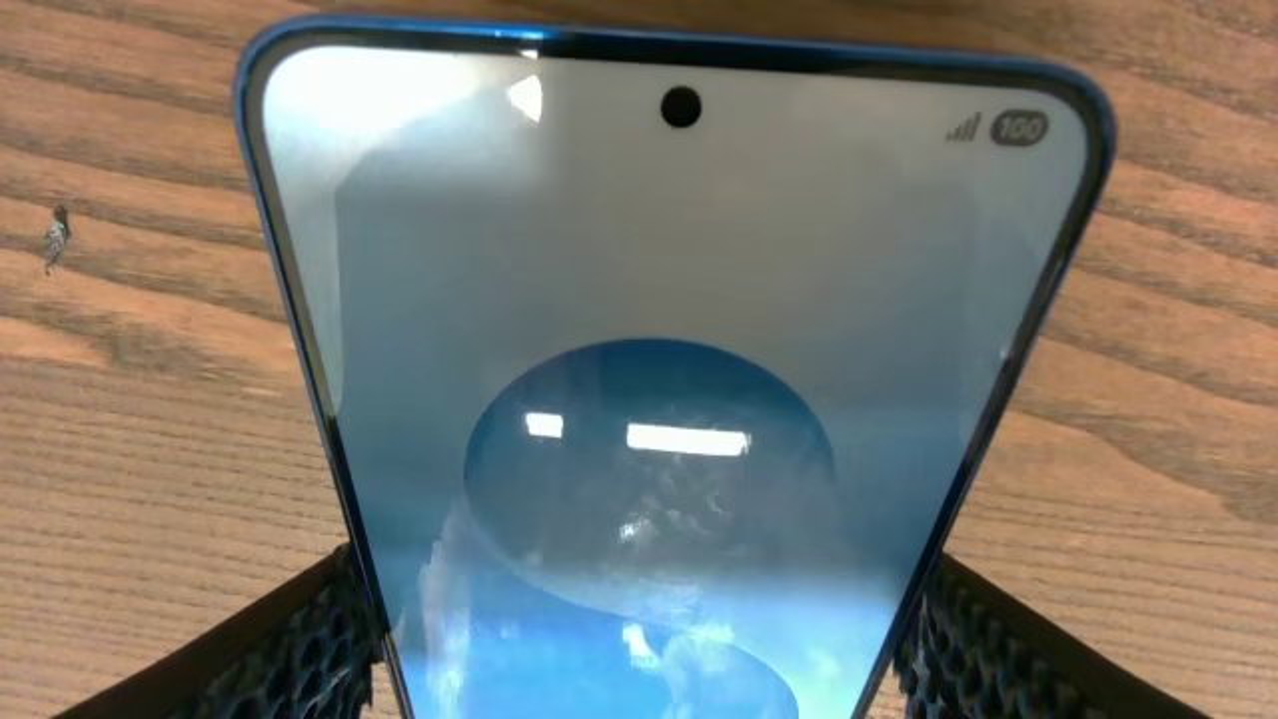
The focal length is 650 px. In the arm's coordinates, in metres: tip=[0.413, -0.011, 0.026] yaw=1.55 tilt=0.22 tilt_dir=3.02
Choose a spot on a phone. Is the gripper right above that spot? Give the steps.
Phone: at (671, 258)
Going straight down, the gripper lands at: (637, 589)
Offset right in the image: about 0.003 m
Offset up in the image: about 0.049 m
Image right, in the arm's axes = (cos(yaw), sin(yaw)) = (cos(1.55), sin(1.55)) = (0.021, 1.000)
Image up, in the arm's axes = (-sin(yaw), cos(yaw)) = (-1.000, 0.021)
Move = offset right * image right + offset up * image up = 0.003 * (0.021, 1.000) + 0.049 * (-1.000, 0.021) = (-0.049, 0.004) m
New position = tip + move = (0.413, -0.011) + (-0.049, 0.004) = (0.364, -0.007) m
Length of the move = sqrt((-0.049)^2 + 0.004^2) = 0.049 m
Lined up (within 0.02 m)? 0.049 >= 0.02, so no
